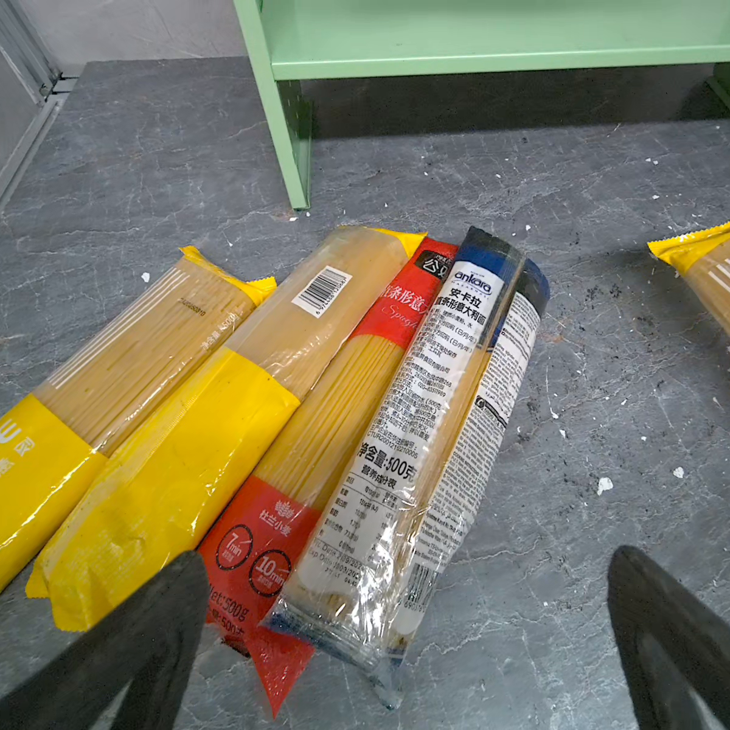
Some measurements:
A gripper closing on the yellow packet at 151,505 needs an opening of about 7cm.
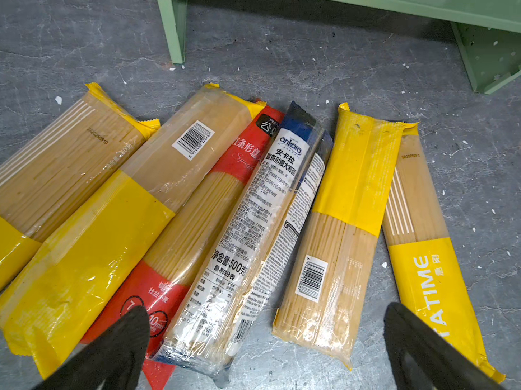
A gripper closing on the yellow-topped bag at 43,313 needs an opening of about 7cm.
